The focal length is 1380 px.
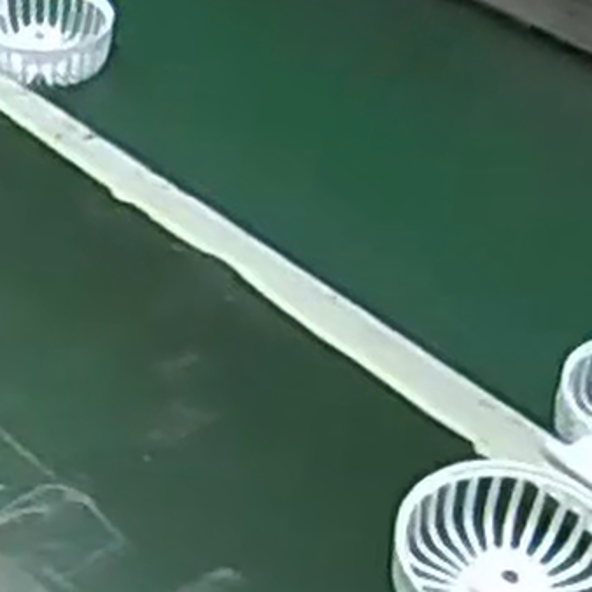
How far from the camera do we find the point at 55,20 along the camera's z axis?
0.856m

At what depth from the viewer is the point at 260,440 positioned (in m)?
0.598

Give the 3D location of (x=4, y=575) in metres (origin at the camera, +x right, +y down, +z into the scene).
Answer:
(-0.111, 0.106, 0.513)

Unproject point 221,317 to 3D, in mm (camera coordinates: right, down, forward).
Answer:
(-35, 10, 644)

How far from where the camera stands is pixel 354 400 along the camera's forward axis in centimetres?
61.3

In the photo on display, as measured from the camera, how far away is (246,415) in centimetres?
60.7

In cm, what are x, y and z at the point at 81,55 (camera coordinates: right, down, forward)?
(-13.1, -14.7, 84.7)

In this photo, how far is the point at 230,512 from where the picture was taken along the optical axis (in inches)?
22.31

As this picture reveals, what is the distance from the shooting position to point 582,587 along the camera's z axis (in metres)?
0.518

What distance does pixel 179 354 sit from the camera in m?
0.628

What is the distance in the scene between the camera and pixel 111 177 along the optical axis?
28.53 inches

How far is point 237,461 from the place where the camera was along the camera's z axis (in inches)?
23.18
